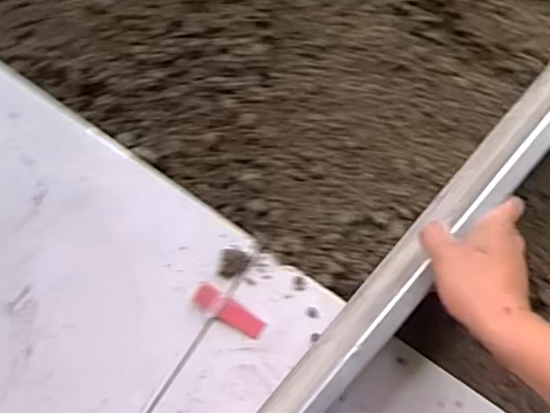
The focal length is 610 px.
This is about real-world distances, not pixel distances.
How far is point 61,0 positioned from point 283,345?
1.383 feet

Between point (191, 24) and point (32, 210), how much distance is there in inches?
9.39

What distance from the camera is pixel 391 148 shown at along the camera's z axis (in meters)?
0.592

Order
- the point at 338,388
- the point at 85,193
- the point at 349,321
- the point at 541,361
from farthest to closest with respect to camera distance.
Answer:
the point at 85,193, the point at 349,321, the point at 338,388, the point at 541,361

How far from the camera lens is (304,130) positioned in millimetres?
606

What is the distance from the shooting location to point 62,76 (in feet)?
2.148

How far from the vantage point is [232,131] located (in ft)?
1.956

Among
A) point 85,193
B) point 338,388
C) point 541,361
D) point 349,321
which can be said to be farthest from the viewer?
point 85,193

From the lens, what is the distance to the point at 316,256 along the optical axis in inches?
23.56

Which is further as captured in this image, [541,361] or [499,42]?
[499,42]

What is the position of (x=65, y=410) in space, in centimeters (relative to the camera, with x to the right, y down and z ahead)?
(-20.6, 20.5, 62.1)

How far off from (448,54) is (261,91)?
18.8 centimetres

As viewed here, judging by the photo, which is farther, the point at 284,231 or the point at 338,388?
the point at 284,231

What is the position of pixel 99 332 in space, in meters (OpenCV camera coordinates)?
(-0.169, 0.125, 0.614)

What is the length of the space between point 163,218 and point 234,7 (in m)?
0.213

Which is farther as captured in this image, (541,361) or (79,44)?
(79,44)

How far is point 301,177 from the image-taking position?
23.49 inches

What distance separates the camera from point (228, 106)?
1.898ft

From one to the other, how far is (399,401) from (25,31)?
532 mm

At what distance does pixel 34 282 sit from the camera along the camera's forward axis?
62.3 cm

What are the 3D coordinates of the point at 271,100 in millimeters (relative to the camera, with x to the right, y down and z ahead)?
(-1, -100, 596)

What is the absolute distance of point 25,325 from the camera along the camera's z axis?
0.631 m

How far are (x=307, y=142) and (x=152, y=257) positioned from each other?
0.622ft
